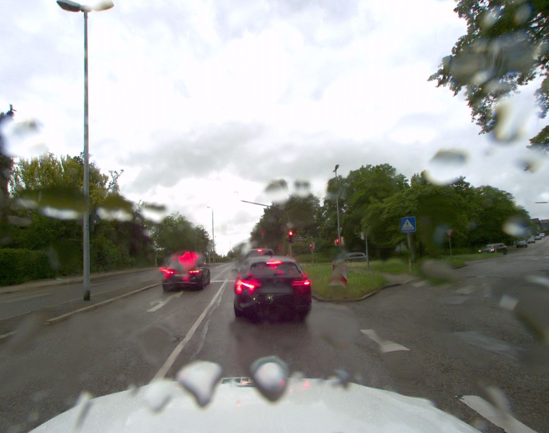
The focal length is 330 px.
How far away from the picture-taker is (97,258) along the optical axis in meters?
31.8

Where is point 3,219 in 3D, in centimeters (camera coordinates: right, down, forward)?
(-2340, 23, 2634)

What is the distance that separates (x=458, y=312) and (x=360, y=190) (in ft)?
148

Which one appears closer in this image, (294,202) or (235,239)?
(235,239)

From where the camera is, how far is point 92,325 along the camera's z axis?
6842mm

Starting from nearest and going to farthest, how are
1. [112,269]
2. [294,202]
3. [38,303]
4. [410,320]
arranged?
[410,320]
[38,303]
[112,269]
[294,202]

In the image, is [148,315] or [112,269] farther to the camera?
[112,269]

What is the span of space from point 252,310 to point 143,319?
266cm

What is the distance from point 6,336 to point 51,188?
25.1 m

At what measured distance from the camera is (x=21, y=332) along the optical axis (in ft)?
19.8

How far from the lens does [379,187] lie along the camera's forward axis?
46805 mm

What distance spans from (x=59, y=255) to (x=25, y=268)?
458 centimetres

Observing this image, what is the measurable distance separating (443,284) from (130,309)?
1230cm

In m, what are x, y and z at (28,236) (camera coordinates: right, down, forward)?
(-19.30, 1.52, 23.95)

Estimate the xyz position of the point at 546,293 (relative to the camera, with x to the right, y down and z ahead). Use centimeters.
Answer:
(847, 246, 1095)

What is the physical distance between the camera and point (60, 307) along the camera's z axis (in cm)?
866

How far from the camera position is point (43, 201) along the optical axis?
25298 mm

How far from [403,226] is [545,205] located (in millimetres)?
9573

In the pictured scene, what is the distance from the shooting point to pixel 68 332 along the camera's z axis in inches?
245

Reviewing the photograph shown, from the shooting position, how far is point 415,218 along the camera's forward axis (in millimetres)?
21956

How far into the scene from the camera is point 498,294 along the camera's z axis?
11002 millimetres

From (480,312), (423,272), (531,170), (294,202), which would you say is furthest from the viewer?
(294,202)

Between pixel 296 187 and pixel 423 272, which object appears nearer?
pixel 423 272
